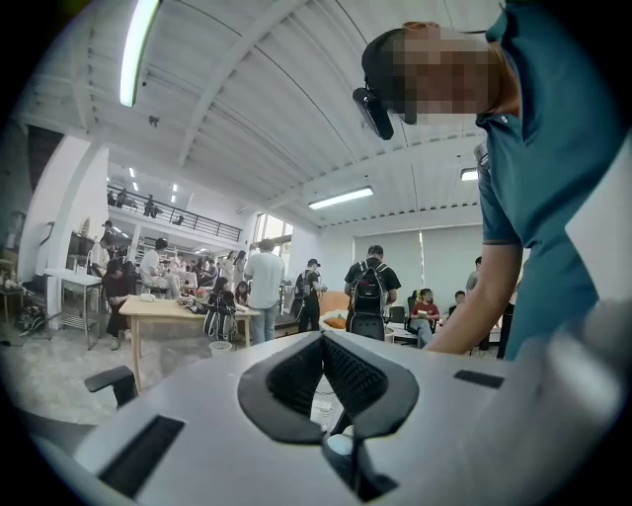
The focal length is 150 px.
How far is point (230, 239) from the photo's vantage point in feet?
17.74

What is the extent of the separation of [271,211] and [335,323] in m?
2.87

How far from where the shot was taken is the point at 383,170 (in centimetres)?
195.6

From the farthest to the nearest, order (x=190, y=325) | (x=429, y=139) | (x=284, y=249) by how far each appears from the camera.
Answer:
(x=284, y=249) > (x=190, y=325) > (x=429, y=139)

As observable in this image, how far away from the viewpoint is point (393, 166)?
183.3 cm

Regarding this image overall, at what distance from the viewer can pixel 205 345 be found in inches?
69.29

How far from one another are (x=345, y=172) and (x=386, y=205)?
4.637 feet

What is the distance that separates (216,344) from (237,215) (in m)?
5.20

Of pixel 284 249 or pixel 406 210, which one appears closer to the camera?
pixel 406 210

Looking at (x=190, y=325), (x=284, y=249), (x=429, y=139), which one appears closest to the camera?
(x=429, y=139)

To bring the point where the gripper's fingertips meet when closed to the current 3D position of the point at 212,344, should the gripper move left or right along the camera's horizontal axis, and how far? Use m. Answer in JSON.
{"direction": "left", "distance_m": 1.273}

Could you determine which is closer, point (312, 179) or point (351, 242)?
point (312, 179)

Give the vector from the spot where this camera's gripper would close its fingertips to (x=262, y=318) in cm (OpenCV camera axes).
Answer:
(-69.3, 75.9, 163.3)

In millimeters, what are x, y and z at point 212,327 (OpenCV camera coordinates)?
(-942, 665, 1118)

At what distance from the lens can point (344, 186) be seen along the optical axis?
8.137 feet

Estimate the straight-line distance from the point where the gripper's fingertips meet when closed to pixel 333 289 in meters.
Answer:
4.07

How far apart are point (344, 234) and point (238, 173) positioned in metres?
2.94

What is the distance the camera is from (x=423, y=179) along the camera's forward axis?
1.94m

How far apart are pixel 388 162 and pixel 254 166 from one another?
1993 mm

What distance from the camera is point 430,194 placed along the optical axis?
225.8 cm

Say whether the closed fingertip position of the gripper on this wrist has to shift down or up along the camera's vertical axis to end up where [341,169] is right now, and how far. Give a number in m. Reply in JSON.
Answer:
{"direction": "up", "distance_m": 1.327}

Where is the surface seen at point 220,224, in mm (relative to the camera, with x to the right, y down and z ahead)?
(-3662, -1152, 5087)

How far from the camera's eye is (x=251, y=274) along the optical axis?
5.750 feet

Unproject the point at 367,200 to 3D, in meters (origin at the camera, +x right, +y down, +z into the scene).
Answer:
(1.044, -1.108, 2.821)

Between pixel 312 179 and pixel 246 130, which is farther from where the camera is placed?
pixel 312 179

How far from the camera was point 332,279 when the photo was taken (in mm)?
4113

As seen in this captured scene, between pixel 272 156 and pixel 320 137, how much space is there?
766mm
